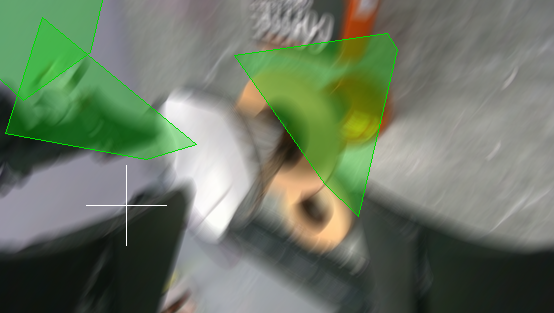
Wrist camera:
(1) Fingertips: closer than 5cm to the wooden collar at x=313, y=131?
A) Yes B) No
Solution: B
